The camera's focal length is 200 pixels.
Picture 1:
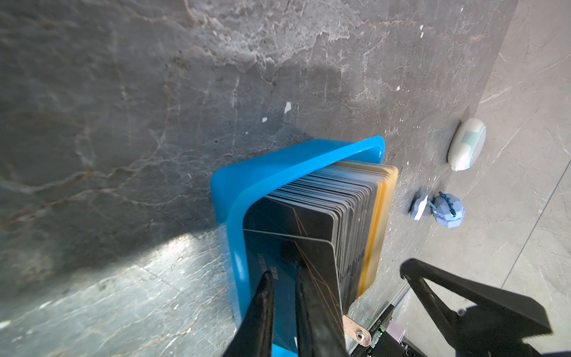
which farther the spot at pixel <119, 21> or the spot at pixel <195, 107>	The spot at pixel <195, 107>.
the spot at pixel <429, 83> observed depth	23.9 cm.
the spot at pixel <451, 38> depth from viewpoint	24.1 cm.
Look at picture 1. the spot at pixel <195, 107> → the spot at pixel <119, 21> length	3.1 cm.
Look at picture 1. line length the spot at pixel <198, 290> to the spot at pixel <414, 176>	33.0 cm.
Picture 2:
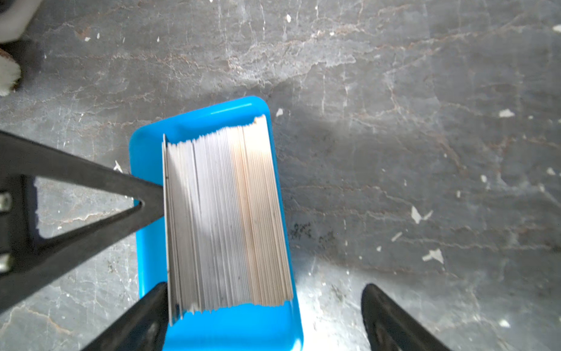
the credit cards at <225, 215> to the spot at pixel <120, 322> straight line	5.4 cm.
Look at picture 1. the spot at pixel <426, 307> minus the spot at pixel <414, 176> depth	-15.6 cm.
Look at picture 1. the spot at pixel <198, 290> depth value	11.0 cm.
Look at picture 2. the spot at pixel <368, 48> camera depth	14.7 cm.
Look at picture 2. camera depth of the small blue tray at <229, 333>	11.6 cm.
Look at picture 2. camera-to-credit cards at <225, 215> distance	10.4 cm.
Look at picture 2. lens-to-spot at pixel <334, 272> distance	13.9 cm.
